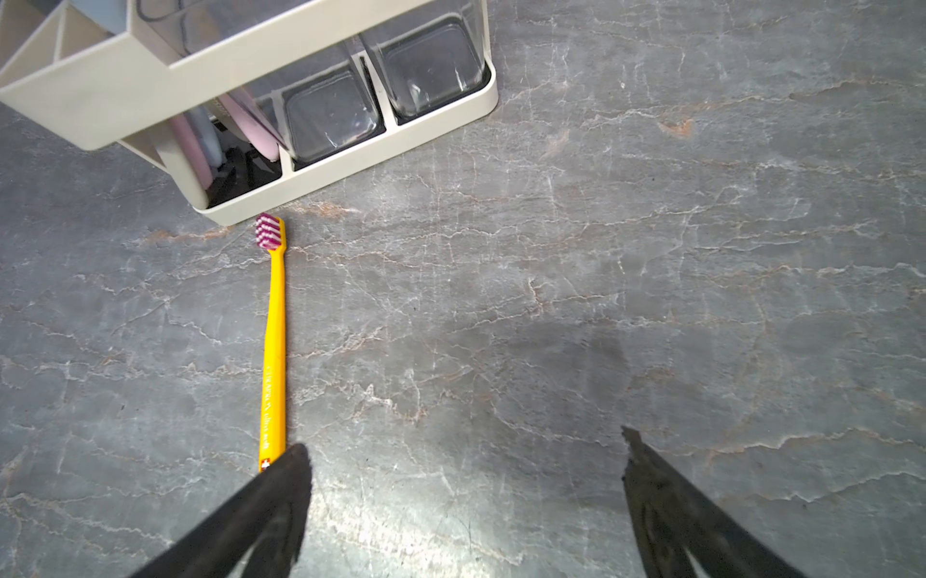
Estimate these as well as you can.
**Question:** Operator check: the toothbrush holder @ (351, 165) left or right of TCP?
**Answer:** left

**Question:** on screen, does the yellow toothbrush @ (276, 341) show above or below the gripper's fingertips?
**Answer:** above

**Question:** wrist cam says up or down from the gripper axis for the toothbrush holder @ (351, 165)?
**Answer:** up

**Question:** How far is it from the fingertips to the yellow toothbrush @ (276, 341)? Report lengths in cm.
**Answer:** 16.0

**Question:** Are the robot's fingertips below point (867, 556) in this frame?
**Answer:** no

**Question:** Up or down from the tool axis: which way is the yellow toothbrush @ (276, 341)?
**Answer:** down

